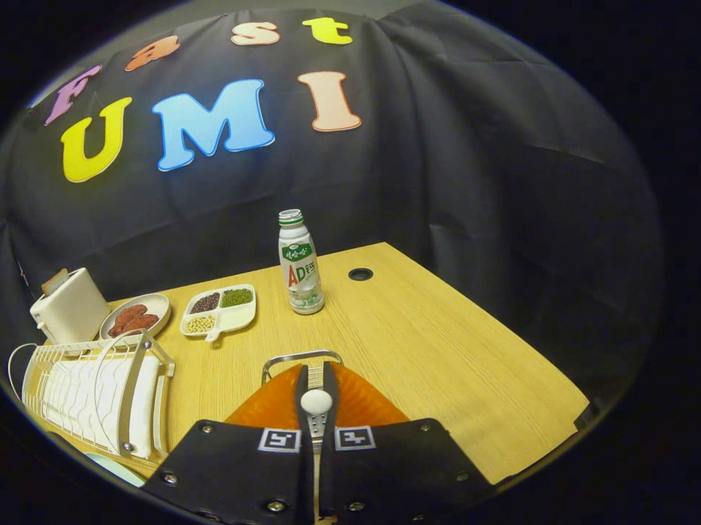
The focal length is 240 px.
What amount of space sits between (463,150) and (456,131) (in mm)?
85

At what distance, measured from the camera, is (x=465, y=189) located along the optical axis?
659 mm

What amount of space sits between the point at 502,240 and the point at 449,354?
52.4 centimetres

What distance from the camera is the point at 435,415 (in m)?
0.187

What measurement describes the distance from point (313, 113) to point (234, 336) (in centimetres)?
74.6

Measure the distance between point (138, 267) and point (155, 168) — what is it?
1.185 feet

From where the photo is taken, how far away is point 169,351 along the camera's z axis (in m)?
0.292

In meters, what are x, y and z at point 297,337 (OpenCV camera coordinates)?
(-0.077, 0.128, 0.333)

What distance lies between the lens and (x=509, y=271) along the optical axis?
0.608 metres

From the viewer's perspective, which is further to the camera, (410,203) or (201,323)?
(410,203)

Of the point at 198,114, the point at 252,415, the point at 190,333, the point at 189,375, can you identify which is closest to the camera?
the point at 252,415

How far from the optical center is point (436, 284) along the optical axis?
0.428 meters

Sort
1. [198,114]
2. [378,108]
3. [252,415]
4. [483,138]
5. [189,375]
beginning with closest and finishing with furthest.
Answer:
[252,415] < [189,375] < [198,114] < [483,138] < [378,108]

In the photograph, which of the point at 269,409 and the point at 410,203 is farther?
the point at 410,203

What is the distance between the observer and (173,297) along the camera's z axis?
1.516 ft

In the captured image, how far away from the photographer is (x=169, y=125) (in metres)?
0.436

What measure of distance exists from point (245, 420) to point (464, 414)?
0.732ft

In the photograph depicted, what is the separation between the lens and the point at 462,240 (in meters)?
0.711

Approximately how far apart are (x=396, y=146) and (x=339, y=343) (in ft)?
2.470

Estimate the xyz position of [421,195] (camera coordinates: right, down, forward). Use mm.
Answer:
(250, -266, 772)

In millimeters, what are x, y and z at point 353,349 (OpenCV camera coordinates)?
(7, 133, 302)

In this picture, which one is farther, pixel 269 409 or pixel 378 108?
pixel 378 108

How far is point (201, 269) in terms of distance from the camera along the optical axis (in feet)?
2.079
